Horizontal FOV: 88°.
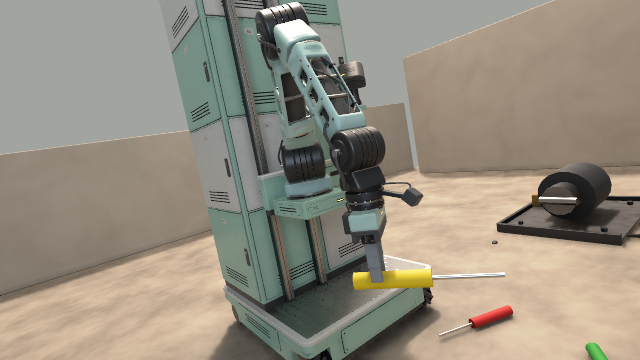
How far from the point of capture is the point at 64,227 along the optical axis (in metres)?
2.628

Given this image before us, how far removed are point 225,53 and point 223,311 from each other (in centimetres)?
111.2

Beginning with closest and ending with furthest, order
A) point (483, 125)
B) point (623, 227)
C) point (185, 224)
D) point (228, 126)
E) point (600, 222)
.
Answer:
1. point (228, 126)
2. point (623, 227)
3. point (600, 222)
4. point (185, 224)
5. point (483, 125)

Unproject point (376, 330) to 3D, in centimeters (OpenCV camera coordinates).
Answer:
(17.5, 46.6, 103.4)

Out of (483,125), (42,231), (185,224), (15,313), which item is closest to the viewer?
(15,313)

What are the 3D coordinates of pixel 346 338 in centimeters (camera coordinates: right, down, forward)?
(7.6, 45.7, 96.2)

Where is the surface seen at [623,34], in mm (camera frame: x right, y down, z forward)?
(2376, -1139, 2614)

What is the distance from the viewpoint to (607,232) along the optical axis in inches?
60.39

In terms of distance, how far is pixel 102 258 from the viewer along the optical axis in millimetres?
2773

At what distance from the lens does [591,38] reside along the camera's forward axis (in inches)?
109.06

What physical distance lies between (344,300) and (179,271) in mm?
1527

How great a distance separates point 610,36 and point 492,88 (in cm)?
98.1

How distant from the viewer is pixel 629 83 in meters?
2.648

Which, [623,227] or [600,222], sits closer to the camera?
[623,227]

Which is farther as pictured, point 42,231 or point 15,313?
point 42,231

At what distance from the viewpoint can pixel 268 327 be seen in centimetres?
106.2

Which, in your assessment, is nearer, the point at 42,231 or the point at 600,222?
the point at 600,222

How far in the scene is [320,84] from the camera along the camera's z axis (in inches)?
23.02

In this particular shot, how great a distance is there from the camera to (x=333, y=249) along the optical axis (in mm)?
1255

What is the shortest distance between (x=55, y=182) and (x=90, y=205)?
0.293m

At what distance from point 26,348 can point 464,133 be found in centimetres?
399.1

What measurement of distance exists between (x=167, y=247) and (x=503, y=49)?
3.700 m

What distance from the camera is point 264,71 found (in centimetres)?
109.3
